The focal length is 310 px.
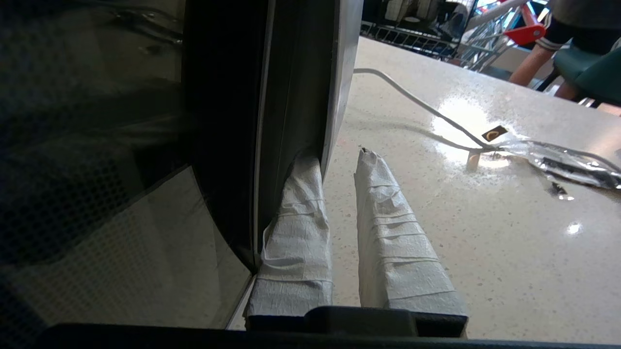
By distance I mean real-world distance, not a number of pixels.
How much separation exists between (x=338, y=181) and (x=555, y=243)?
24.9cm

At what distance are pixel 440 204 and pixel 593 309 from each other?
0.163m

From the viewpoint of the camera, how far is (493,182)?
381mm

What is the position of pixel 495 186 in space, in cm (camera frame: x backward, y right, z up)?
(-37.6, 22.3, -1.4)

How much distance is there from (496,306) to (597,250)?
0.580 ft

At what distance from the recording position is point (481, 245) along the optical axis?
0.311 metres

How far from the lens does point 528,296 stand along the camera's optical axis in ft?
0.929

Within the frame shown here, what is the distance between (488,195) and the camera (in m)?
0.363

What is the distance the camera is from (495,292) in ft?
0.910

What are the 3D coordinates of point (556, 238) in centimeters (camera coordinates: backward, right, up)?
(-34.2, 27.2, -7.0)

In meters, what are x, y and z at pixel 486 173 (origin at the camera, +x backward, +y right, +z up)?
(-0.389, 0.220, 0.003)

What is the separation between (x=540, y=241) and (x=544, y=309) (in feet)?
0.277

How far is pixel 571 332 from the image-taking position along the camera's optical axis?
0.265 m

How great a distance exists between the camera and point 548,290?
0.292 m

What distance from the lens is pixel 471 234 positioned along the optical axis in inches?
12.49

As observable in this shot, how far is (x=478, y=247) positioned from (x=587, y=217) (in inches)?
7.35

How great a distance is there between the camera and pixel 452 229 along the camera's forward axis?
31.5 centimetres

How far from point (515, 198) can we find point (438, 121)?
0.140 m
